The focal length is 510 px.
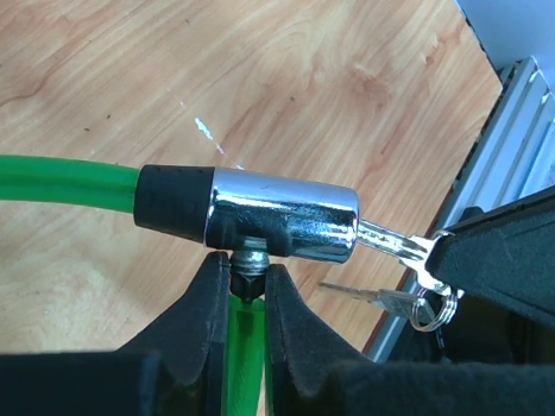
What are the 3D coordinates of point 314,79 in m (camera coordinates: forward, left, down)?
(0.343, -0.024, -0.086)

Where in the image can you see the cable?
[243, 352]

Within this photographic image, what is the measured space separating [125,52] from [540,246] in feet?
0.693

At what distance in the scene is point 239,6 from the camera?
0.311m

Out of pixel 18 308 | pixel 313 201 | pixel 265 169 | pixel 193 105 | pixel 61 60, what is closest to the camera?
pixel 313 201

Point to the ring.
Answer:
(428,310)

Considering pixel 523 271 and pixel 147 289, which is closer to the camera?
pixel 523 271

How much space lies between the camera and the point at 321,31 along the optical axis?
353 millimetres

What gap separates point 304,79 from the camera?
0.338 metres

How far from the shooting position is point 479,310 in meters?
0.351

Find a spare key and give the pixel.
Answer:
(363, 296)

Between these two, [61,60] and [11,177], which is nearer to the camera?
[11,177]

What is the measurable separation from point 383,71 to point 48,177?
308 mm

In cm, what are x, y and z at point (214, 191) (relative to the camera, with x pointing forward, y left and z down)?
(12.8, 1.6, -0.4)

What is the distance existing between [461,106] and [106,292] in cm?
34.4

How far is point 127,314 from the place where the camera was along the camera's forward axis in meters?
0.247

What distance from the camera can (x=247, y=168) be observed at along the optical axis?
30.1cm

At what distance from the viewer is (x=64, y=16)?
24.3 cm

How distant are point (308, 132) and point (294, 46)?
57 mm

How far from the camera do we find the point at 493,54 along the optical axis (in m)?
0.567
